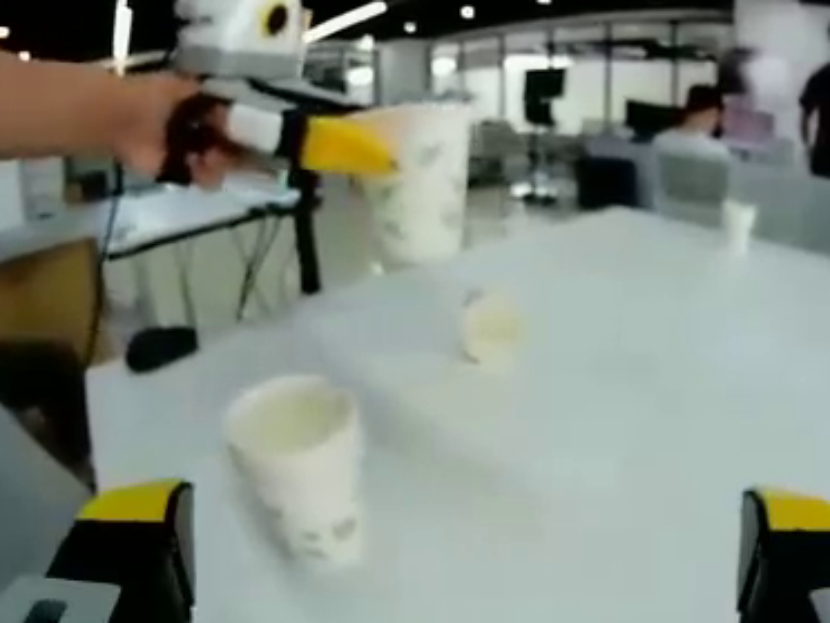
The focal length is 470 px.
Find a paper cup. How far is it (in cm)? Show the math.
Position in the image: (418, 204)
Edge pixels: (413, 106), (423, 262)
Span in the image = √((423 - 413)² + (262 - 106)²) = 156 px
Physical span ≈ 8.3 cm
Distance from the camera = focal length × physical span / span in the image = 470 × 8.3 / 156 = 25.0 cm
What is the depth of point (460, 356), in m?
0.492
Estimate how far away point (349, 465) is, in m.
0.216
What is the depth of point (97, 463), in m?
0.299
